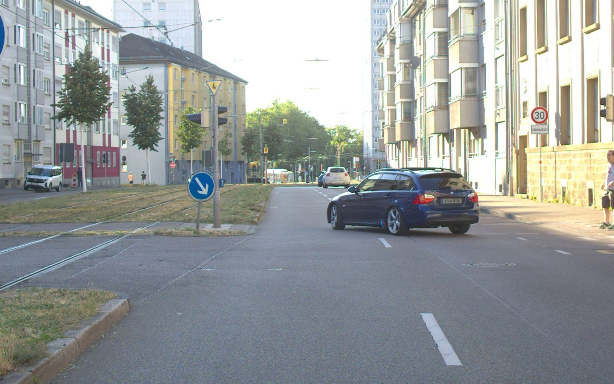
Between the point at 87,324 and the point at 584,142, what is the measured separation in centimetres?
2864

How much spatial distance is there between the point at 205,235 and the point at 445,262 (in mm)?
7485

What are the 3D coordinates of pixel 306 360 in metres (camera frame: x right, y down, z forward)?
(0.00, 1.28, 8.95)

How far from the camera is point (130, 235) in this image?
2407 centimetres

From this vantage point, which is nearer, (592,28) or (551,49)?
(592,28)

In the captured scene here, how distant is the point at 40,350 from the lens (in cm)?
758

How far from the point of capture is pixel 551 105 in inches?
1540

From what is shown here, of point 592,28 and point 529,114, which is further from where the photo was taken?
point 529,114

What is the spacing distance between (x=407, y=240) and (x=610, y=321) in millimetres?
11787

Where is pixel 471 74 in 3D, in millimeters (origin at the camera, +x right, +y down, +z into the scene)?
(7581, -5353, 53574)

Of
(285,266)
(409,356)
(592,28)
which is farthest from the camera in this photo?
(592,28)

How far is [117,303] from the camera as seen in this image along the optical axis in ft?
37.9

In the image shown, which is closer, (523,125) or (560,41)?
(560,41)

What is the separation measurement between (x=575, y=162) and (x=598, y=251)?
1746cm

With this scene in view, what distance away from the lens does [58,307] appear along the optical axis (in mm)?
10967

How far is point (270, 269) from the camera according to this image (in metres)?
16.4

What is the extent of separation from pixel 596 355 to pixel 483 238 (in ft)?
48.6

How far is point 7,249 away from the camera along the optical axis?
2023 centimetres

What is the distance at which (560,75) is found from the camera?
39.3 meters

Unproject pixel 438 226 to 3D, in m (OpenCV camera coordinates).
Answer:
(2.72, 0.71, 24.13)

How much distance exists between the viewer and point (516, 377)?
27.5 feet

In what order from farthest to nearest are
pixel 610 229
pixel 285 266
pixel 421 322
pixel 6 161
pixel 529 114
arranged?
pixel 6 161 → pixel 529 114 → pixel 610 229 → pixel 285 266 → pixel 421 322

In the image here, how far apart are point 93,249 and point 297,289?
730 cm
